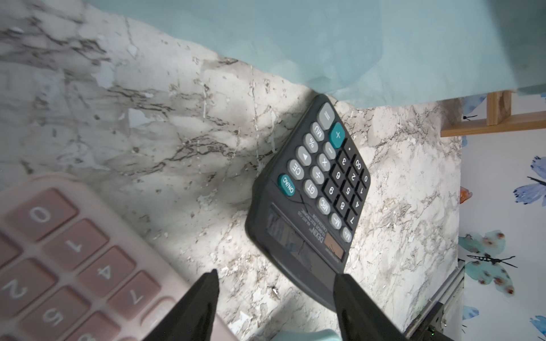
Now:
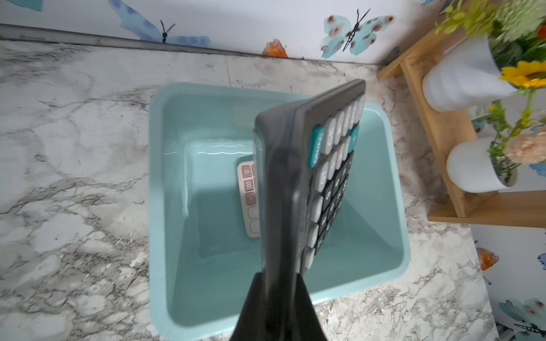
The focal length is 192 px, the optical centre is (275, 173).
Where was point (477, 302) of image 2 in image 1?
[452, 233]
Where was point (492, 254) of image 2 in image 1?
[466, 191]
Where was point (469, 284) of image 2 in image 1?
[451, 214]
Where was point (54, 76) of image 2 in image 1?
out of view
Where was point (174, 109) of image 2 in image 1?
out of view
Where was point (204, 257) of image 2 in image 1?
out of view
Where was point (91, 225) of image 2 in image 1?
out of view
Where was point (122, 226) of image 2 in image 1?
out of view
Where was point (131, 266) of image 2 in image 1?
out of view
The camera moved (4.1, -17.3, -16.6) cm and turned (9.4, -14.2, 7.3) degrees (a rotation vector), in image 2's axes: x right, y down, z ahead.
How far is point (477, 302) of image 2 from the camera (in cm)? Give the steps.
In image 1: (452, 233)
Lens distortion: small, but non-square pixels can throw off triangulation
Estimated depth ≈ 50.0 cm
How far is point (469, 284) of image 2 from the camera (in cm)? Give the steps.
In image 1: (451, 214)
Lens distortion: small, but non-square pixels can throw off triangulation
Estimated depth ≈ 49.9 cm
